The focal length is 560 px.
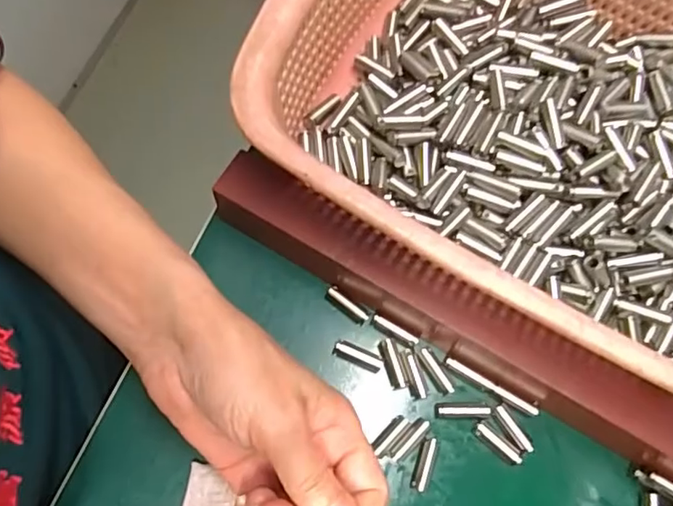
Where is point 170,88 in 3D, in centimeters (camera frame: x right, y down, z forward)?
(-57.2, -55.2, 189.4)

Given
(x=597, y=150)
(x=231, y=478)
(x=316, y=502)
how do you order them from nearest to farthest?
(x=316, y=502) → (x=231, y=478) → (x=597, y=150)

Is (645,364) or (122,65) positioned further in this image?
(122,65)

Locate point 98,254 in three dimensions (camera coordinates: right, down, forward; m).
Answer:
(-0.105, 0.001, 0.239)

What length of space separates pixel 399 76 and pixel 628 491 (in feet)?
0.779

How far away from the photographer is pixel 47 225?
241 mm

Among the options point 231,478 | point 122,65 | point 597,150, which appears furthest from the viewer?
point 122,65

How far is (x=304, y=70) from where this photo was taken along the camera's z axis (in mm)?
281

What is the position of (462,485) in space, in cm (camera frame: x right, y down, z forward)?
(5.9, 11.1, 26.2)

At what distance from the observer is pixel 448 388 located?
10.67 inches

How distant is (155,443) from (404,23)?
26.5 centimetres

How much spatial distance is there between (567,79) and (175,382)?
24.5 centimetres

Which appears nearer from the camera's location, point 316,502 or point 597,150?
point 316,502

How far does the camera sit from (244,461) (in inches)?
9.23

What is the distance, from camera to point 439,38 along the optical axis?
318 mm

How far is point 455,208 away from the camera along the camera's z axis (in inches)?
11.07

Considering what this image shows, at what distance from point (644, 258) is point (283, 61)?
19.5cm

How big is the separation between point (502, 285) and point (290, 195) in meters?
0.106

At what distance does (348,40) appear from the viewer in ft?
1.039

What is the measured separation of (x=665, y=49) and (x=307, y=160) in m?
0.227

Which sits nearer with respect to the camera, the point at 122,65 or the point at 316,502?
the point at 316,502

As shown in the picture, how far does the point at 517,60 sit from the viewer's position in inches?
12.14

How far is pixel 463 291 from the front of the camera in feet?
0.837
